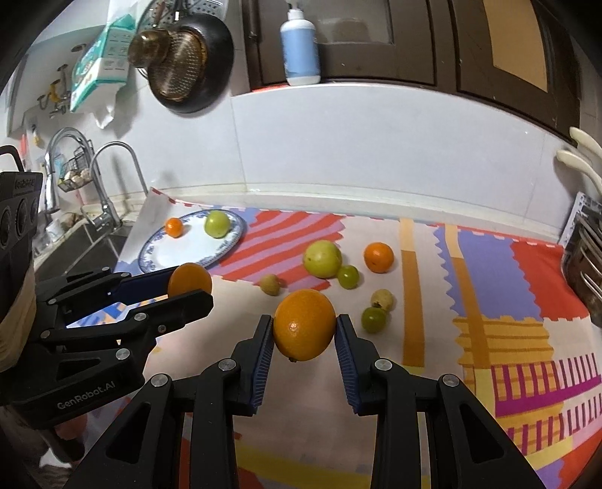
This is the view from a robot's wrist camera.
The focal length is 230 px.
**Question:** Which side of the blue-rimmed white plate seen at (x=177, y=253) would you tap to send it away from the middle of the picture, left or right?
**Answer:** right

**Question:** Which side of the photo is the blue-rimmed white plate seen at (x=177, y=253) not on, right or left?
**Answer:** right

